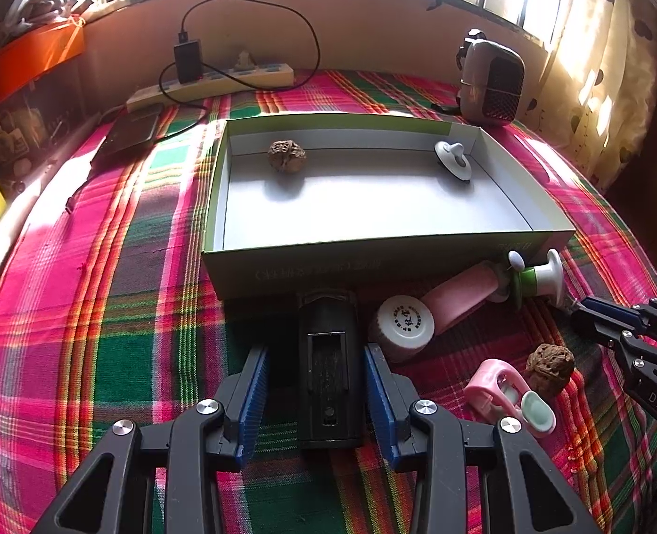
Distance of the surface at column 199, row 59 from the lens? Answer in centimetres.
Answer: 31.9 cm
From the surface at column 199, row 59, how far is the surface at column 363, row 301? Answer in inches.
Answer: 16.6 in
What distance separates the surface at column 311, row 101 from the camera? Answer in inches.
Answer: 13.0 in
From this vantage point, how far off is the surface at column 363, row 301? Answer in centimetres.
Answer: 14.7 cm
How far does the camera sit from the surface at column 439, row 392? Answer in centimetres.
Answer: 11.9 cm
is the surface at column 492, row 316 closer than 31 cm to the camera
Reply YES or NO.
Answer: YES
